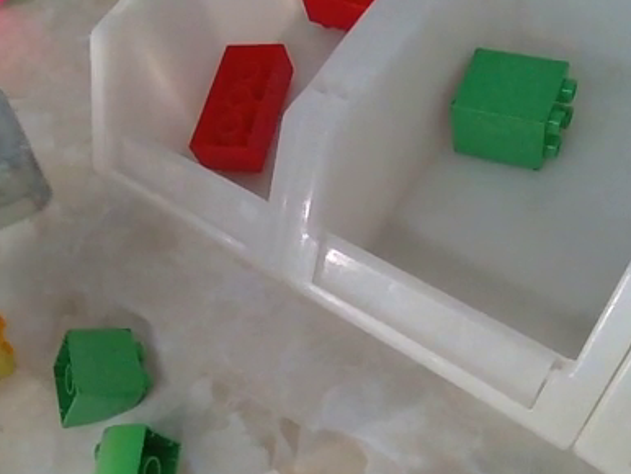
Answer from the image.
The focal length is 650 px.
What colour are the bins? The bins are white.
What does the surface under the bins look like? It has a mottled, marble-like pattern in pale grey and beige.
Report the depth value at the tray at pixel (422, 309). A rough figure will do. 22 cm.
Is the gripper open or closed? The gripper's jaws can't be clearly seen, so it isn't possible to tell.
Which sits in front relative to the camera, pixel (51, 43) or pixel (123, 298)? Pixel (123, 298).
Which of pixel (98, 203) and pixel (592, 304) is at the front, depth-wise? Pixel (592, 304).
